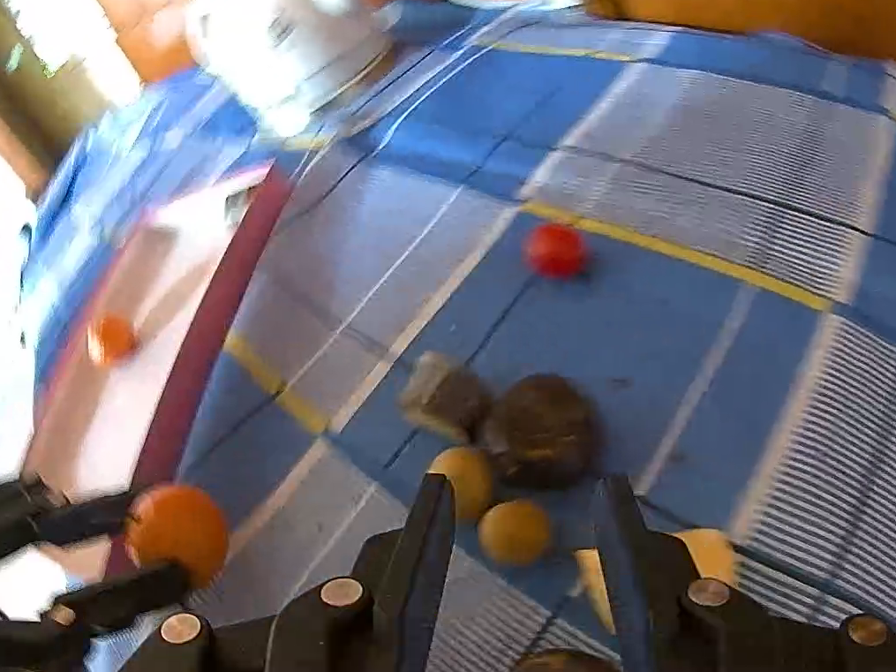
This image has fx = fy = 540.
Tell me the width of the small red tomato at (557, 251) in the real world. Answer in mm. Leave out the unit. 28
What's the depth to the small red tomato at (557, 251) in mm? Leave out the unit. 239
